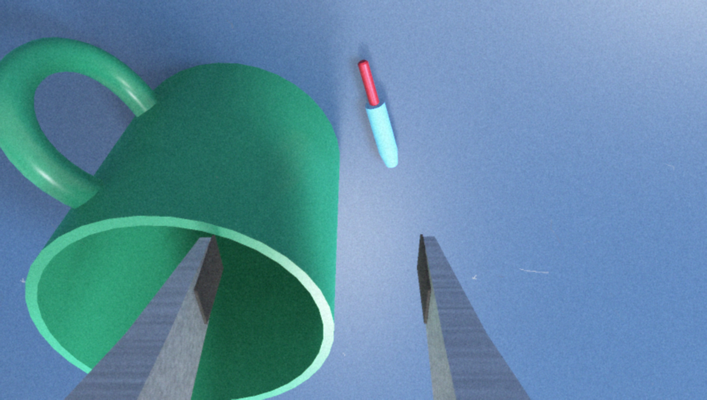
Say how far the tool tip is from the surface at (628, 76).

0.15 meters

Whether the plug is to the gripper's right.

Yes

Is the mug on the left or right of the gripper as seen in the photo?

Left

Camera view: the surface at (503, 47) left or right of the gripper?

Right

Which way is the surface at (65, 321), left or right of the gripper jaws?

Left

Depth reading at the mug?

0.13 meters

